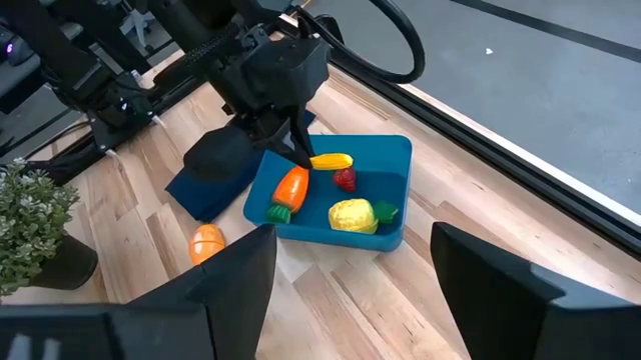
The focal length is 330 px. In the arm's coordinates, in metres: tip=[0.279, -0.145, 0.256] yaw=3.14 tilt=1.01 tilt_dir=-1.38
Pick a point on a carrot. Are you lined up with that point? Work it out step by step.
Carrot: pixel (290, 188)
Going straight down, the gripper lands at: (416, 350)
Gap right in the picture ≈ -0.127 m
Gap up in the picture ≈ 0.187 m
Picture right, in the arm's axes = (cos(yaw), sin(yaw)) = (cos(3.14), sin(3.14)) = (-1.000, 0.002)
Picture up, in the arm's axes = (-sin(yaw), cos(yaw)) = (-0.002, -1.000)
Move = gap right · picture right + gap up · picture up = -0.127 · (-1.000, 0.002) + 0.187 · (-0.002, -1.000) = (0.127, -0.187) m
Goal = tip + move = (0.279, -0.145) + (0.127, -0.187) = (0.406, -0.332) m
Length of the move = √(0.127² + (-0.187)²) = 0.226 m
Lined up (within 0.02 m)? 0.226 ≥ 0.02, so no
